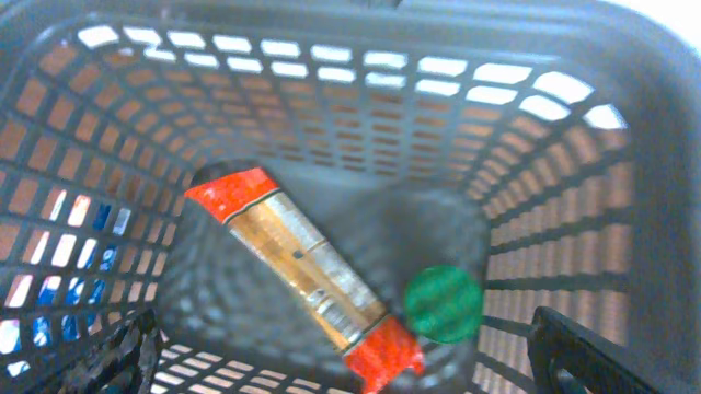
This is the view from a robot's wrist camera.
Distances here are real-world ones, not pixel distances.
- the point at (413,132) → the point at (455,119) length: 1.6 in
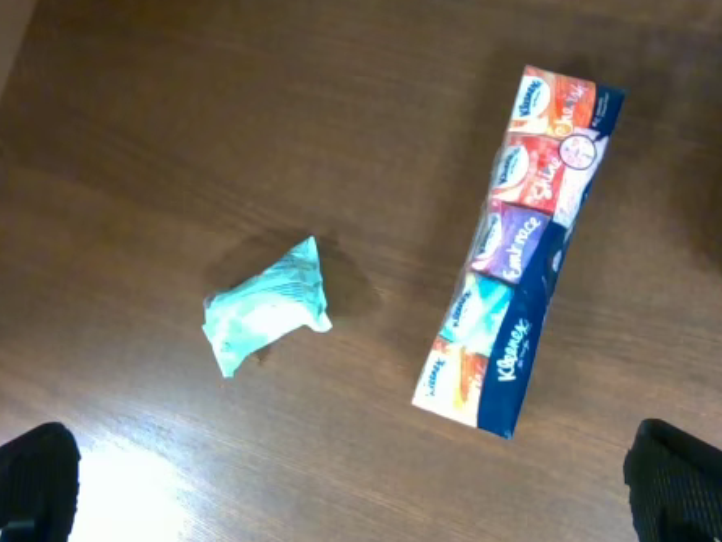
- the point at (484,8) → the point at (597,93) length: 5.9 in
